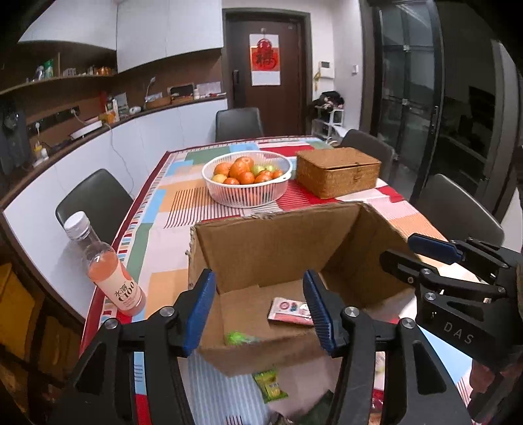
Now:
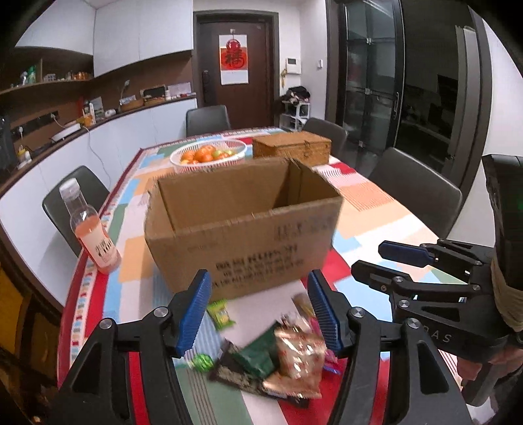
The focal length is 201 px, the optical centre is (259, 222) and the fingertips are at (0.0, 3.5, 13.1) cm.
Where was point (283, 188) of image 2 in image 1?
[348, 235]
